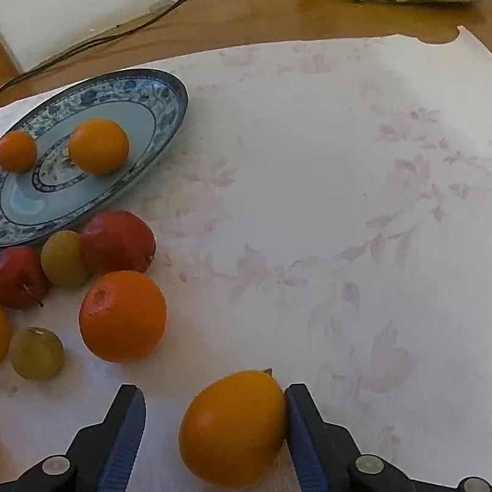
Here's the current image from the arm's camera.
If you reflected this image in a mirror held along its side edge, would the reflection show the reddish fruit at pixel x=115, y=242 to the left or right of the red apple at pixel x=20, y=286? -> left
If a push sent the red apple at pixel x=20, y=286 sliding toward the orange at pixel x=124, y=310, which direction would it head from the camera's viewpoint, right or left? -> right
